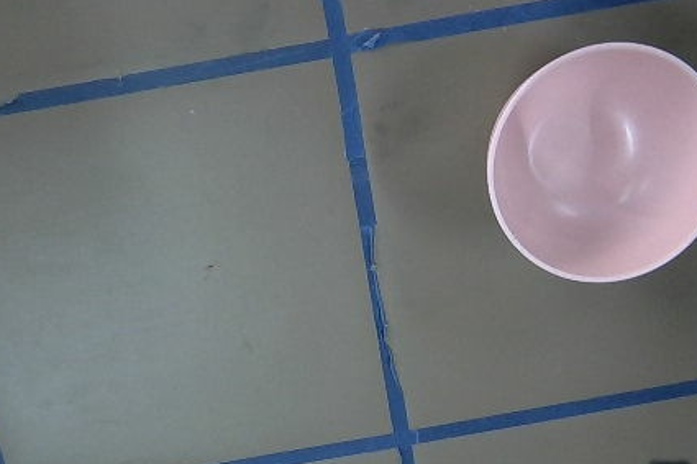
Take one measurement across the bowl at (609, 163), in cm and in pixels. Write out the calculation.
Actual size ≈ 12.0 cm
Opposite edges: (608, 43), (608, 281)
Size in the image = 281 - 43 = 238 px
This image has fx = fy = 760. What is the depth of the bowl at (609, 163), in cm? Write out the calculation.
Distance from the camera = focal length × actual size / size in the image = 760 × 12.0 / 238 = 38.3 cm
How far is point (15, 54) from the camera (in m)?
0.399
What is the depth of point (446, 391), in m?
0.458
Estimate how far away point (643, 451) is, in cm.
47.4
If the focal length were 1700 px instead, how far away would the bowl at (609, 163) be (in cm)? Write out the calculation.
Distance from the camera = focal length × actual size / size in the image = 1700 × 12.0 / 238 = 85.7 cm
